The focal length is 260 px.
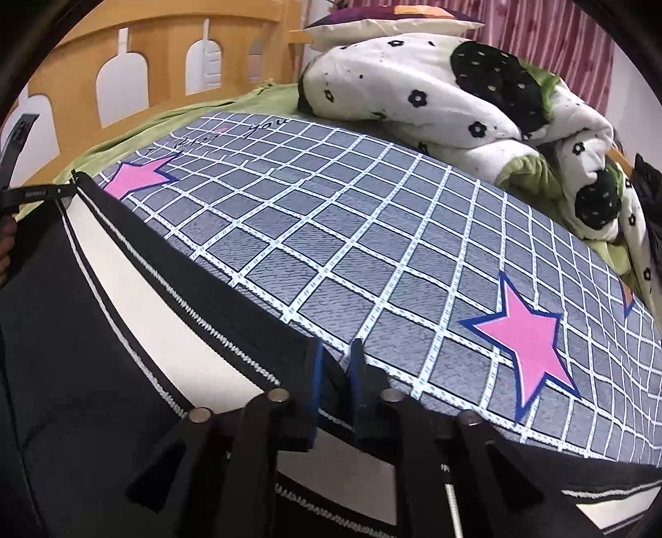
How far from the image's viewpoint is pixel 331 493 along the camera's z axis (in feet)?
0.264

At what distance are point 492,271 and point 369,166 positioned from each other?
18.1 cm

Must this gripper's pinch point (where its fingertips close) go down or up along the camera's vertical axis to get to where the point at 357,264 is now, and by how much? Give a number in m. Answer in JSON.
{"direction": "up", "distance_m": 0.049}

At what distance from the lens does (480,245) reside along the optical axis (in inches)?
8.43

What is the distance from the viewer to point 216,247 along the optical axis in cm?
17.2

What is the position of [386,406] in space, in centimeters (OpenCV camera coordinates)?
(1.6, 4.0, 7.4)

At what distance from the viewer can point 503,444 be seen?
0.171 feet

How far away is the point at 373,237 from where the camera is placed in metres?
0.201

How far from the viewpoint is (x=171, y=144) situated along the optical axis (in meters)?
0.317

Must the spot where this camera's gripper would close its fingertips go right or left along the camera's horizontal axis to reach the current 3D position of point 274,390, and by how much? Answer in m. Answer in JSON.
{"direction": "left", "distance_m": 0.022}

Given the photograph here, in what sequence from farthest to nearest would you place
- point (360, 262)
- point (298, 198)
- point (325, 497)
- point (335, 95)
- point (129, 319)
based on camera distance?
point (335, 95) > point (298, 198) > point (360, 262) > point (129, 319) > point (325, 497)

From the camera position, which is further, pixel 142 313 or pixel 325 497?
pixel 142 313

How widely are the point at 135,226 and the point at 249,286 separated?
131 millimetres

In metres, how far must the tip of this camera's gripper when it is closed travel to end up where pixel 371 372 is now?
0.036

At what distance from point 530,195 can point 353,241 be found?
329mm

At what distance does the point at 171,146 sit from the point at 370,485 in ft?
1.572

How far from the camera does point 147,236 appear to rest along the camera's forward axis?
16.3cm

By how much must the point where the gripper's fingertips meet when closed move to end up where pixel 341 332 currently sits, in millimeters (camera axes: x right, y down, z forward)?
(2, -9, 12)

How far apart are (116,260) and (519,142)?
19.50 inches

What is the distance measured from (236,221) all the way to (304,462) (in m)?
0.178

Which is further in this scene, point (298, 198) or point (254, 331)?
point (298, 198)

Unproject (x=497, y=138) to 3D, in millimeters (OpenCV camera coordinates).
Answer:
(227, -202, 266)

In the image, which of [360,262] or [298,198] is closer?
[360,262]

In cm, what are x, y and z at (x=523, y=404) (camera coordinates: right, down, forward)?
(11.7, 7.7, 11.4)

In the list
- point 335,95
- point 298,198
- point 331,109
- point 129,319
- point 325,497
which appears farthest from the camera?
point 331,109

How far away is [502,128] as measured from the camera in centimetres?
25.5

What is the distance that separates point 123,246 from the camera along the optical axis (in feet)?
0.496
